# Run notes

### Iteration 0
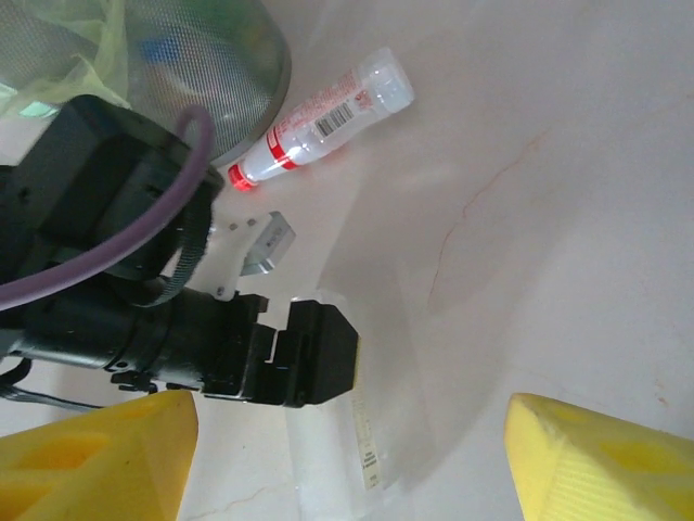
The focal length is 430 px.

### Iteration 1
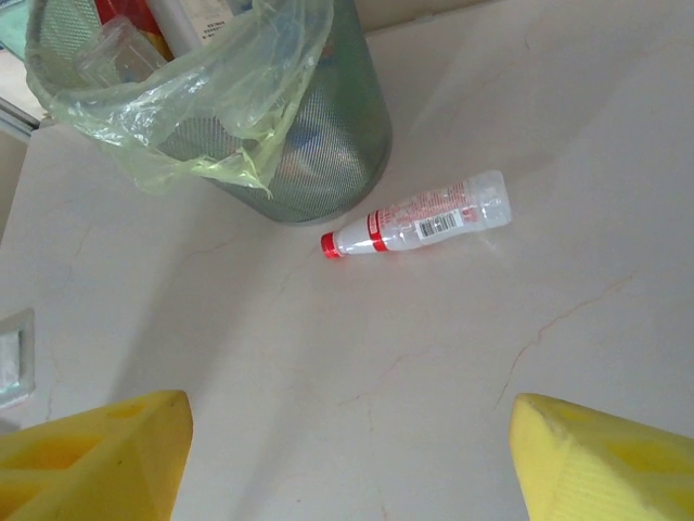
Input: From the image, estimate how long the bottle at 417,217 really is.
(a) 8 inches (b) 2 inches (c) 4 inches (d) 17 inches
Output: (a) 8 inches
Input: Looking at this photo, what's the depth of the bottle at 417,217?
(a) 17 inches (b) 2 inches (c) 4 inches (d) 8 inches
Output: (a) 17 inches
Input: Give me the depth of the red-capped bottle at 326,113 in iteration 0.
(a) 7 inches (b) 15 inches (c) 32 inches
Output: (b) 15 inches
